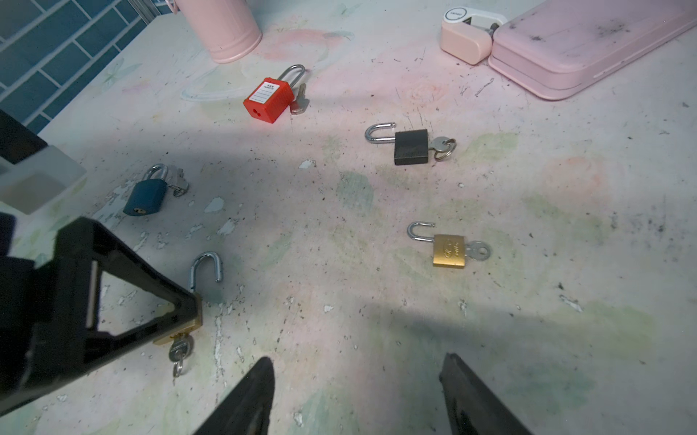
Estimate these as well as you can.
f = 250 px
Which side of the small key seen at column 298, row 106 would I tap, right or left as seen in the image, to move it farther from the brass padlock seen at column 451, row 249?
Right.
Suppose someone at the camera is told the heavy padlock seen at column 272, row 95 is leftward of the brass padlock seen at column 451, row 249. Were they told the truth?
Yes.
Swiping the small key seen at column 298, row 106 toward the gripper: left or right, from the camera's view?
Right.
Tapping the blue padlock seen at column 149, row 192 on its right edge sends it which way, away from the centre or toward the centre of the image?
Away from the centre.
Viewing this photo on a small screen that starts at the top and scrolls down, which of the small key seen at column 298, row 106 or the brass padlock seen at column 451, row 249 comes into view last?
The brass padlock.
